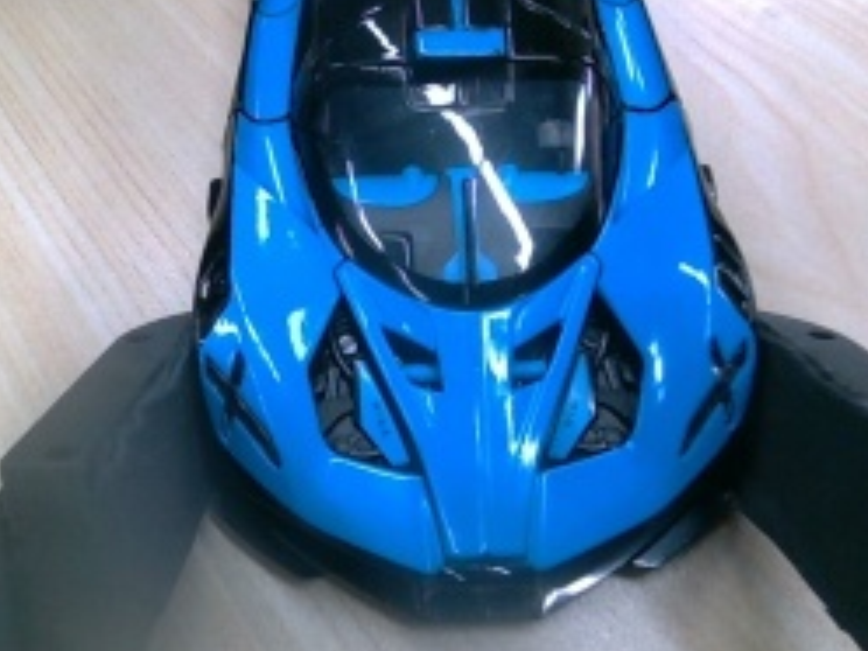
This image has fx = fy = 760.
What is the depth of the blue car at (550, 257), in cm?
8.6
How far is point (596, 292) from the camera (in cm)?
8.2
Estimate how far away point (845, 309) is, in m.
0.116
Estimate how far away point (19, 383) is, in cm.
11.2
